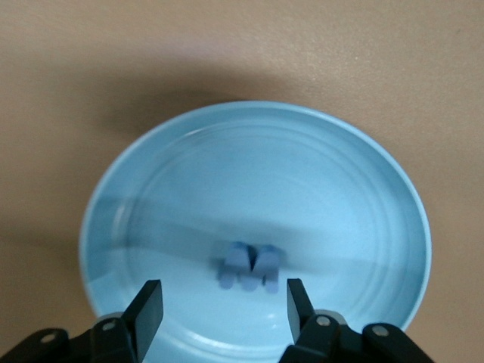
- For a straight-on approach to the blue plate at <355, 196>, what lateral and vertical repositioning does the gripper need first?
[A] 3 inches to the right and 2 inches up
[B] 3 inches to the left and 2 inches down
[C] 3 inches to the left and 2 inches up
[D] 3 inches to the right and 2 inches down
- A
- Is the blue capital letter at <247, 267> right of the gripper or left of it?
[A] right
[B] left
- A
- What's the camera depth reading for the blue capital letter at <247, 267>?
[A] 7 inches
[B] 4 inches
- A
